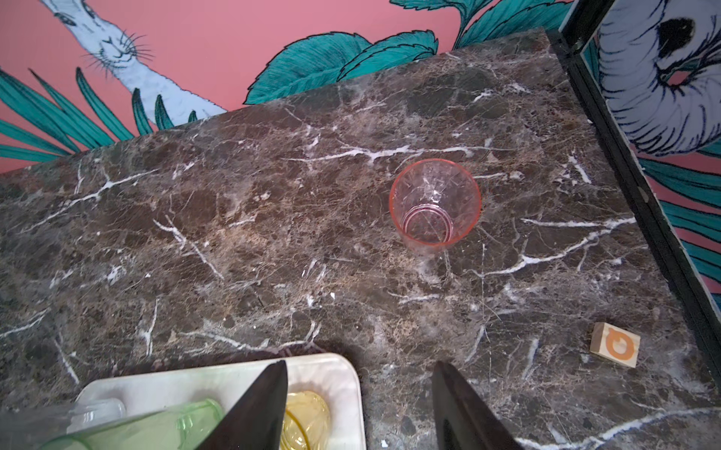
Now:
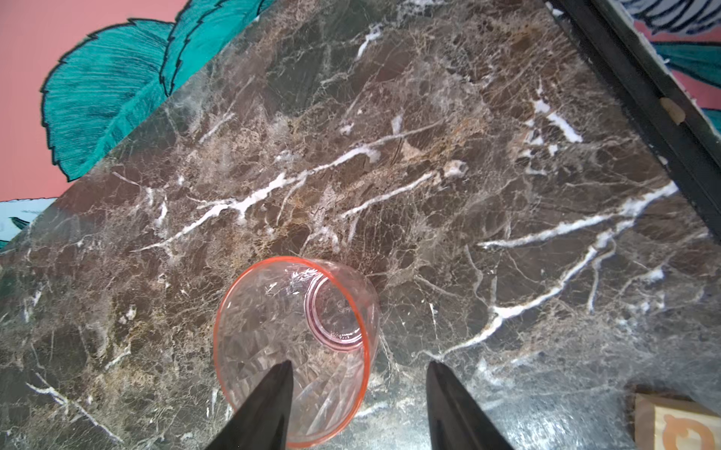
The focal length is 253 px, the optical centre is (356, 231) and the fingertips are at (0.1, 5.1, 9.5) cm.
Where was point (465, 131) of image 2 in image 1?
[527, 158]
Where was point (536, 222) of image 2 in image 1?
[557, 216]
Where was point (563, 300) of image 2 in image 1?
[563, 262]
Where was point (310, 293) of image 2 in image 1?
[406, 216]
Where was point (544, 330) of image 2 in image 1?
[549, 275]
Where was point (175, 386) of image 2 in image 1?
[283, 251]
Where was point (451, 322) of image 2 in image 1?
[493, 257]
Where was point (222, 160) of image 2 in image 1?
[368, 126]
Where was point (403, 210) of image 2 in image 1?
[480, 188]
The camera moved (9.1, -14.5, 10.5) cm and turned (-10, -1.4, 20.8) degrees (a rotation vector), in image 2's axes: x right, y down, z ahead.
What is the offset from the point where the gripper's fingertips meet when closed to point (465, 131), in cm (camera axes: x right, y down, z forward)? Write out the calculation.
In image 1: (527, 158)
Lens distortion: small
Without the rotation = (527, 158) rotated by (10, 1.4, -20.8) degrees = (503, 41)
Parallax in y = 41 - 131 = -90 px
Pixels from centre = 41 - 231 = -190 px
Depth = (focal length * move down - pixels from centre * move ahead) / parallax = (253 * (-14.5) - (-190) * 10.5) / (-90) = (-3668.5 - (-1995)) / (-90) = -1673.5 / (-90) = 18.6 cm
Right of the camera: about 8.0 cm
Down from the camera: about -6.9 cm
Offset = (right, down, depth) - fingertips = (8.0, -6.9, 18.6) - (0.1, 5.1, 9.5) = (7.9, -12.0, 9.1) cm
Between the fingers? no
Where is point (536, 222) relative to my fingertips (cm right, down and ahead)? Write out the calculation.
In image 1: (557, 216)
Lens distortion: small
Without the rotation = (557, 216) rotated by (10, 1.4, -20.8) degrees = (550, 93)
Parallax in y = 93 - 222 = -129 px
Pixels from centre = 93 - 231 = -138 px
Depth = (focal length * move down - pixels from centre * move ahead) / parallax = (253 * (-14.5) - (-138) * 10.5) / (-129) = (-3668.5 - (-1449)) / (-129) = -2219.5 / (-129) = 17.2 cm
Right of the camera = (x - centre x) * depth / focal length = (536 - 356) * 17.2 / 253 = 12.2 cm
Down from the camera = (y - centre y) * depth / focal length = (222 - 231) * 17.2 / 253 = -0.6 cm
Offset = (right, down, depth) - fingertips = (12.2, -0.6, 17.2) - (0.1, 5.1, 9.5) = (12.1, -5.7, 7.7) cm
Between the fingers? no
